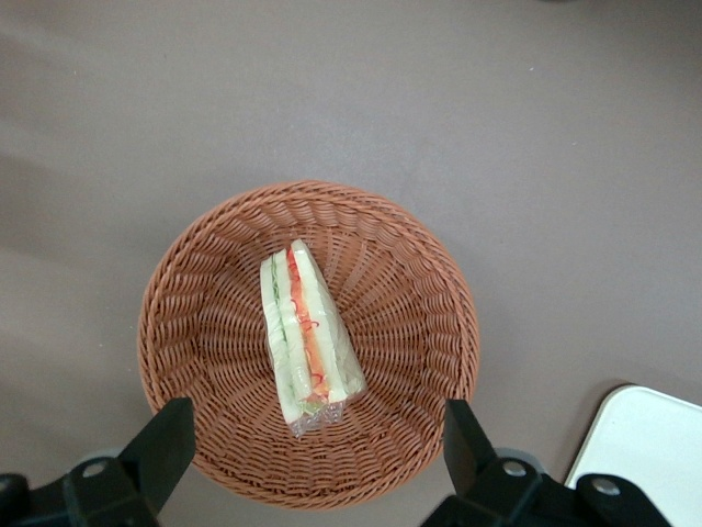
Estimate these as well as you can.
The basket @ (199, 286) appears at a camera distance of 38.4 cm.
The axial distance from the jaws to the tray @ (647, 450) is 24.4 cm.
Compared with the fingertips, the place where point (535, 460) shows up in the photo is lower.
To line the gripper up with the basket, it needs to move 12.7 cm to the left.
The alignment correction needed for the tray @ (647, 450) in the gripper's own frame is 31.5 cm to the right and 17.7 cm down.
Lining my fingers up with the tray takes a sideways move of 31.5 cm to the right.
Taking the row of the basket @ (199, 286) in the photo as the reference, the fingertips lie below it.
